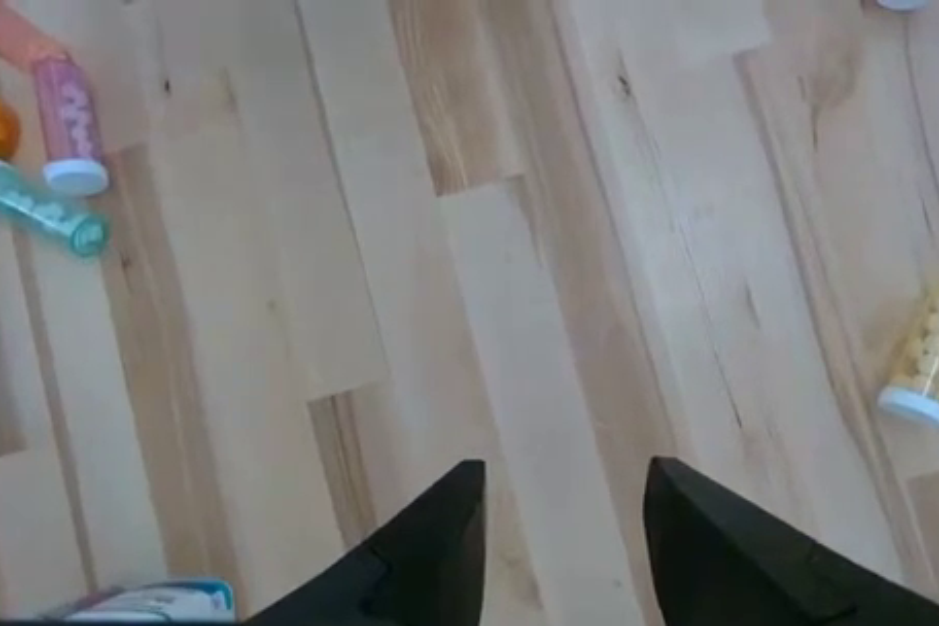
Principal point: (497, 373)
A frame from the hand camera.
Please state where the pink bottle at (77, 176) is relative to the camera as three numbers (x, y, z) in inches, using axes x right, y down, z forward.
(-8.1, -3.8, 12.6)
